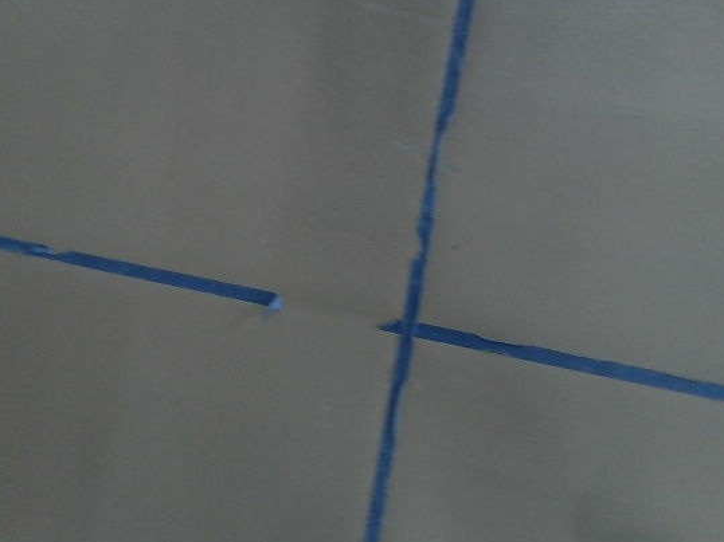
[request] Give the depth of point column 114, row 475 relative to the camera.
[reply] 468 millimetres
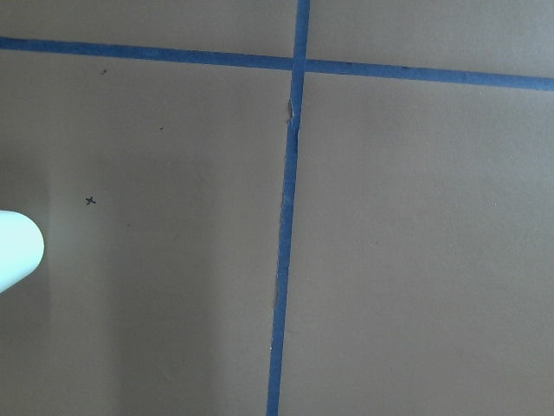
[request] Give the depth of point column 383, row 403 relative to the camera.
[reply] 353 millimetres
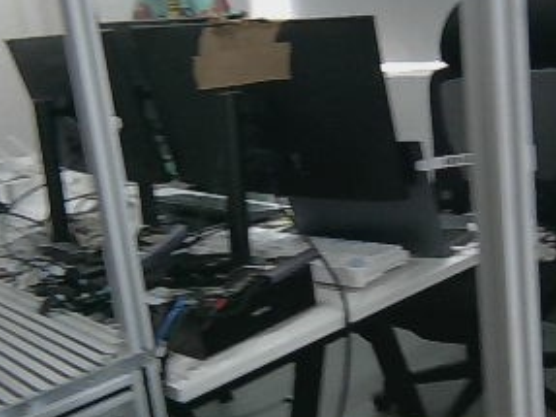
[request] Give the depth of point column 303, row 340 relative to the camera.
[reply] 1292 millimetres
